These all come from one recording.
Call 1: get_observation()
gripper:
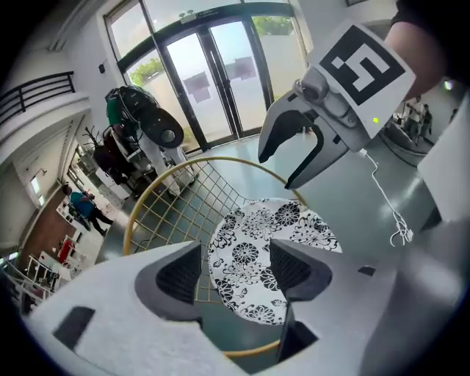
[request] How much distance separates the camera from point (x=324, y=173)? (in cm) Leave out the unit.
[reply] 93.9
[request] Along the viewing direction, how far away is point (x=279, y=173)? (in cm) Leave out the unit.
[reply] 110.0
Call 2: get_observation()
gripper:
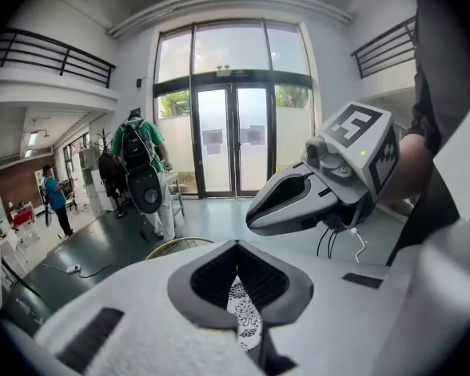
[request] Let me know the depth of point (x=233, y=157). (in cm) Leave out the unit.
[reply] 234.4
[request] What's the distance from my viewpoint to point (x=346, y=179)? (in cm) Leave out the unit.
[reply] 9.7
